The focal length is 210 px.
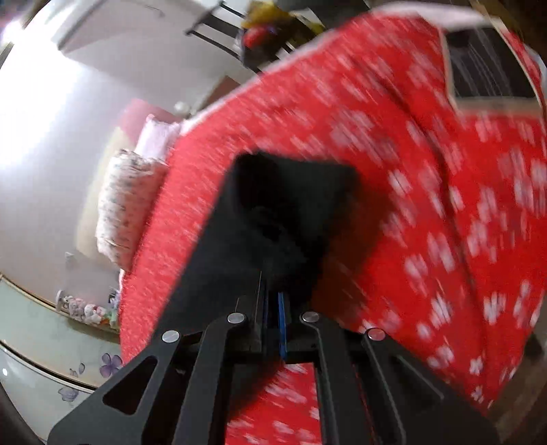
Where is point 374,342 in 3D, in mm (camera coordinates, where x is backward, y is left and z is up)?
(-62, -37, -43)

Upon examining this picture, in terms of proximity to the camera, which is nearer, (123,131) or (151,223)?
(151,223)

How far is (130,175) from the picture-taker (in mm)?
897

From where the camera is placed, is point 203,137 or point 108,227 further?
point 108,227

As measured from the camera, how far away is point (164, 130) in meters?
1.30

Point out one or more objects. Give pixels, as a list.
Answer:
- pants (283,205)

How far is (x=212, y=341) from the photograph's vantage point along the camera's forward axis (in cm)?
6.6

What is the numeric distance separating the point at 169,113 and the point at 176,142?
1.175ft

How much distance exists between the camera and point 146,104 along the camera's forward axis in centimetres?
129.8

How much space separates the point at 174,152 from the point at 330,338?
4.442 feet

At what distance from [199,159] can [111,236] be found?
0.94m

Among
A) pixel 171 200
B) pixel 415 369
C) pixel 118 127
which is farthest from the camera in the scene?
pixel 118 127

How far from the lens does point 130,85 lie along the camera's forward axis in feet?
4.01

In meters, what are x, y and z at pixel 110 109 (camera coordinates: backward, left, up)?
(-1.217, 1.379, 0.983)

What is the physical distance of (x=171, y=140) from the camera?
1.28 metres

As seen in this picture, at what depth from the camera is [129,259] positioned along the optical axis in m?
1.02

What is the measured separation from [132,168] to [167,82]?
41.06 inches

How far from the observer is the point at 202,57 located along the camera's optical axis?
4.487 feet
